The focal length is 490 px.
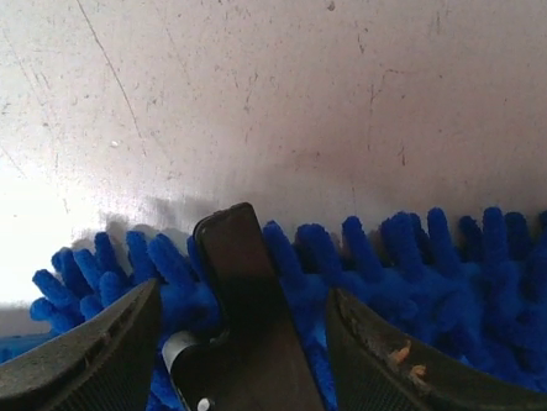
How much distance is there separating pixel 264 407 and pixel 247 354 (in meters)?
0.02

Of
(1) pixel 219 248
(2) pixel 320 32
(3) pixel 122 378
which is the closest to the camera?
(3) pixel 122 378

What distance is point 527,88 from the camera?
0.564 ft

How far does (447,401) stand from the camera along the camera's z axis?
6.4 cm

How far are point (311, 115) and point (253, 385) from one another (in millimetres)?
93

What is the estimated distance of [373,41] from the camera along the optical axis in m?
0.17

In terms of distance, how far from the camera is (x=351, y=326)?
0.11 meters

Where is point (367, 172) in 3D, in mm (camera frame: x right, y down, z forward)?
(33, -12, 178)

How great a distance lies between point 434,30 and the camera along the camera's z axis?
167 millimetres

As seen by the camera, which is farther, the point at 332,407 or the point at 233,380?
the point at 332,407

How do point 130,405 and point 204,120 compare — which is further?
point 204,120

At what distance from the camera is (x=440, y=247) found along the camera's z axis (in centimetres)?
16.0

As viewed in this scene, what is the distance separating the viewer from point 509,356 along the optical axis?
0.16 metres

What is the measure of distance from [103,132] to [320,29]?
3.27 inches

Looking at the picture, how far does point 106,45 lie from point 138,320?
0.331 ft

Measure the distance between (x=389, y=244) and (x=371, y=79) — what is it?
0.06 metres

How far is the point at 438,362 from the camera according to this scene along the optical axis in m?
0.09

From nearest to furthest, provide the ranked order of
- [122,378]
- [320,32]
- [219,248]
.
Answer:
1. [122,378]
2. [219,248]
3. [320,32]

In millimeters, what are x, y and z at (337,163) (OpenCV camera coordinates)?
(23, -15, 177)

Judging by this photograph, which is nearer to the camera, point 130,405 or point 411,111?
point 130,405

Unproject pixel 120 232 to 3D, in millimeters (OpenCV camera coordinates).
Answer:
(-58, 10, 183)

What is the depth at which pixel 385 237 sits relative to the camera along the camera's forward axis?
0.17m

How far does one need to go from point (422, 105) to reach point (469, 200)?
1.53 inches
